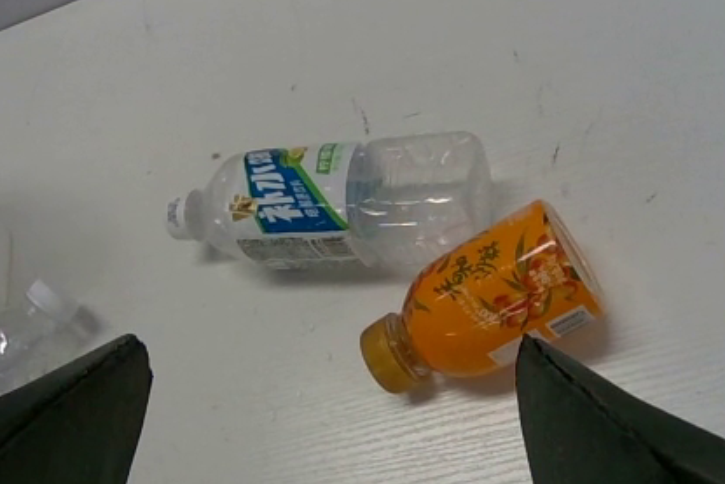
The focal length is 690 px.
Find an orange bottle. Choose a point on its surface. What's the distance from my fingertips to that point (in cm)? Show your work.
Where the fingertips would meet: at (331, 354), depth ≈ 14.9 cm
Orange bottle: at (521, 280), depth ≈ 30.8 cm
Forward = object depth - fingertip depth = 30.8 - 14.9 = 15.9 cm
Right of the fingertips ≈ 7.9 cm
Down from the fingertips ≈ -1.5 cm
Total distance = √(forward² + right² + down²) = √(15.9² + 7.9² + (-1.5)²) = 17.8 cm
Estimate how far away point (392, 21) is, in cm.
48.1
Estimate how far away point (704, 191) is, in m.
0.364
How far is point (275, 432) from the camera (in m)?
0.392
